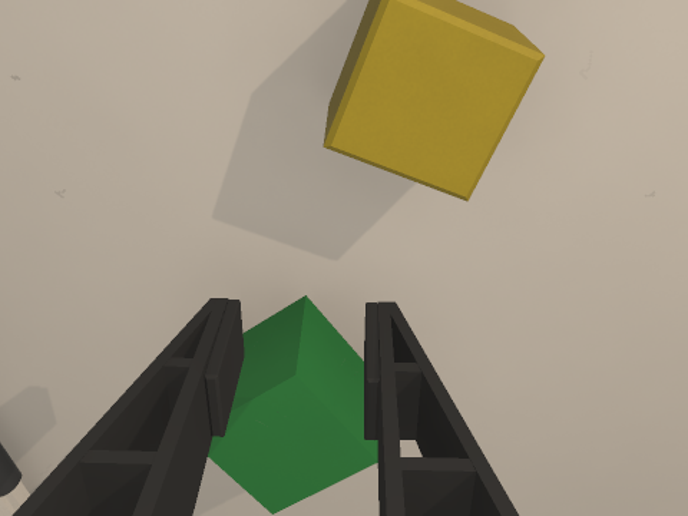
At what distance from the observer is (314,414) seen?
0.616 ft

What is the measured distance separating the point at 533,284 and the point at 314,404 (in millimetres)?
80

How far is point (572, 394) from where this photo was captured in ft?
0.769

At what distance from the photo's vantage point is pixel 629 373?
0.229 m

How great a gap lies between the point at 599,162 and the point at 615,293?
0.046 m

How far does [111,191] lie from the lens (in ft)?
0.653

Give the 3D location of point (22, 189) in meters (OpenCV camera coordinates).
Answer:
(-0.096, -0.020, 0.199)

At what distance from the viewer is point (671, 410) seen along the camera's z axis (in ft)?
0.778

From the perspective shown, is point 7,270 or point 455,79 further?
point 7,270

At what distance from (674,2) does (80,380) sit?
0.217m

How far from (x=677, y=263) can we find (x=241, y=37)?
14.7cm

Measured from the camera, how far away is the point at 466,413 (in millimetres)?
239

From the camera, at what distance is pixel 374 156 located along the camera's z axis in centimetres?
15.3

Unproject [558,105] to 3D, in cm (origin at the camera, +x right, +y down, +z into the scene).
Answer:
(5.9, -4.2, 18.4)

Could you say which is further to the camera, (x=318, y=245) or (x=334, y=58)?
(x=318, y=245)

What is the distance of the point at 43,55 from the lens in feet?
0.590

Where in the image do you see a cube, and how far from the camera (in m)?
[295, 410], 0.187 m
